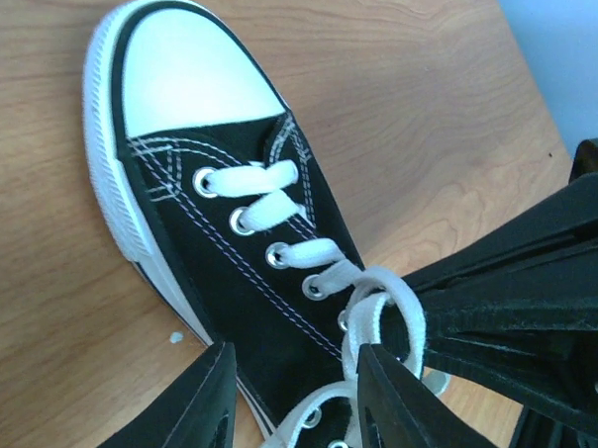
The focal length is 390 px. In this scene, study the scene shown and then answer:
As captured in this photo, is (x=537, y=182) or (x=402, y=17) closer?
(x=402, y=17)

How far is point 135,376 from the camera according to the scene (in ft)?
0.42

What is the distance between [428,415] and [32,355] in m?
0.11

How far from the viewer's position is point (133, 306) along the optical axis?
0.14 metres

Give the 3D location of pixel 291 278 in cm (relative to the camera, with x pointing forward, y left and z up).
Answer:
(13.2, 0.3, -1.9)

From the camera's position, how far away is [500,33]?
470mm

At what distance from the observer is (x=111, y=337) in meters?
0.13

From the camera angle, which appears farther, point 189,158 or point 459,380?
point 459,380

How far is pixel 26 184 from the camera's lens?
0.12 meters

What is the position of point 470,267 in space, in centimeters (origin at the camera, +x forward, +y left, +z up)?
(11.1, -4.9, -1.2)

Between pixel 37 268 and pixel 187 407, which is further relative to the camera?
pixel 37 268

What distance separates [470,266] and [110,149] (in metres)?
0.11

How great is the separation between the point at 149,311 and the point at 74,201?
46 mm

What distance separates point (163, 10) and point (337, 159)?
12.1 centimetres

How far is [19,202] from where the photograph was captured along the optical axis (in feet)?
0.40

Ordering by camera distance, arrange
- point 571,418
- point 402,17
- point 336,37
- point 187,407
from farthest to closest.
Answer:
point 402,17, point 336,37, point 571,418, point 187,407

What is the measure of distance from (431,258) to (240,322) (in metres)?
0.17

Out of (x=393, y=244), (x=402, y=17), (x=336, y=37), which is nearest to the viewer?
(x=393, y=244)

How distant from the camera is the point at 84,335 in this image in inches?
4.87

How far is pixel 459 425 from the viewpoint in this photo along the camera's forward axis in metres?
0.06

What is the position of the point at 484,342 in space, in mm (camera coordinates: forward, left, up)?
(120, -58, -37)

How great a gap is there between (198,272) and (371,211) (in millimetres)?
133

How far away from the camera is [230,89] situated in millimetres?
138
